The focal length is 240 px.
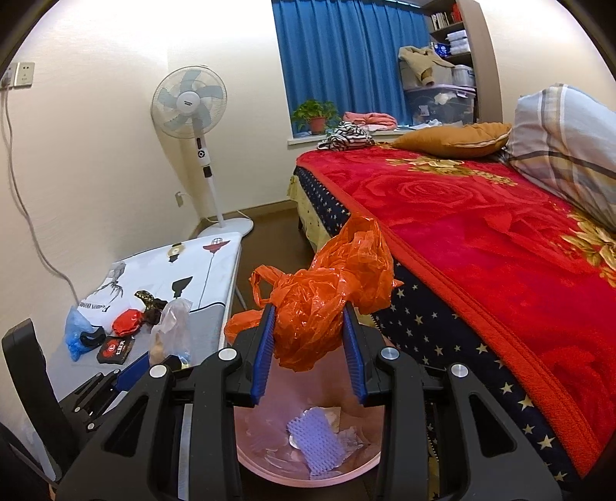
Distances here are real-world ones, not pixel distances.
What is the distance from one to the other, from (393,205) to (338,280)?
26.0 cm

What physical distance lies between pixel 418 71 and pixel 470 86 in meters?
0.583

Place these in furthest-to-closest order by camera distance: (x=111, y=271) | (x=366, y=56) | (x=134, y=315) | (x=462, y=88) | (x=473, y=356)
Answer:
(x=366, y=56) → (x=462, y=88) → (x=111, y=271) → (x=134, y=315) → (x=473, y=356)

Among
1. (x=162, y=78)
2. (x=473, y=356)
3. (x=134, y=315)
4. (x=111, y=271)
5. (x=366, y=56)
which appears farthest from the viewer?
(x=366, y=56)

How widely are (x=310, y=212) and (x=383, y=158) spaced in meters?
0.299

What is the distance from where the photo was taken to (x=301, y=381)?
384 mm

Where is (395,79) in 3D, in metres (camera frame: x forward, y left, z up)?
(1.783, -0.888, 1.750)

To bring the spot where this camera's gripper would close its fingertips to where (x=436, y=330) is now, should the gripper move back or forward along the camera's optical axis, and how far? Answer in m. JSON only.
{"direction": "forward", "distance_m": 0.051}

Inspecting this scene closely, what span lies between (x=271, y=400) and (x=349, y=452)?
0.193 m

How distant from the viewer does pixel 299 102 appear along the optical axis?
1.844 meters

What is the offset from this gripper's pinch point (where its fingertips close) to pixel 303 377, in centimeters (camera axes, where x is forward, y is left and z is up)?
(25.0, 0.8, -18.2)

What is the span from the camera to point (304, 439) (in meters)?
0.354

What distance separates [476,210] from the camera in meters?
0.278

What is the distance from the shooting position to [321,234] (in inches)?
23.04

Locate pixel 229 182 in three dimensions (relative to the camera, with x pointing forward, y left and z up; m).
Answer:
(1.504, 0.535, 0.486)

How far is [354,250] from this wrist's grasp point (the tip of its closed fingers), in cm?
5.2

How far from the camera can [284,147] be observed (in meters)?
1.486

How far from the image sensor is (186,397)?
0.205 feet

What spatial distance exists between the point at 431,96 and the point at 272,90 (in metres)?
1.430

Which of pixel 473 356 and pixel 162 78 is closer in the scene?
pixel 473 356

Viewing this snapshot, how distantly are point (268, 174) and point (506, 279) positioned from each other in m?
1.568

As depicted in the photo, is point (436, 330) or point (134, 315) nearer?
point (436, 330)

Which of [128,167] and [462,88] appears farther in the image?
[462,88]

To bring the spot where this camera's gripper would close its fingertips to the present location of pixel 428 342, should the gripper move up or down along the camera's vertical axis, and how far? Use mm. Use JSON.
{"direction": "down", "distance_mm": 47}

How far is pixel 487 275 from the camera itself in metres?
0.175

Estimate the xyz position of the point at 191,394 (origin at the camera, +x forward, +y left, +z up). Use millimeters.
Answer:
(63, 39, -48)

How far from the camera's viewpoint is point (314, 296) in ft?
0.392
